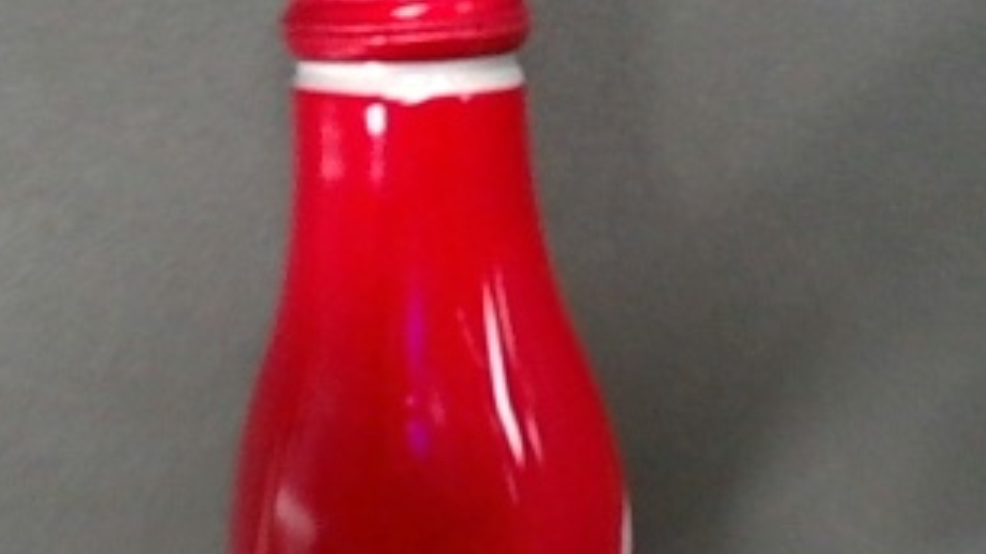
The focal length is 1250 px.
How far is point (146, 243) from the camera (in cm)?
17.4
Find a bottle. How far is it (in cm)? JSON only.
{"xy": [430, 504], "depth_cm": 13.5}
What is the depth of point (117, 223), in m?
0.173
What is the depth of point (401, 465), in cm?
13.5
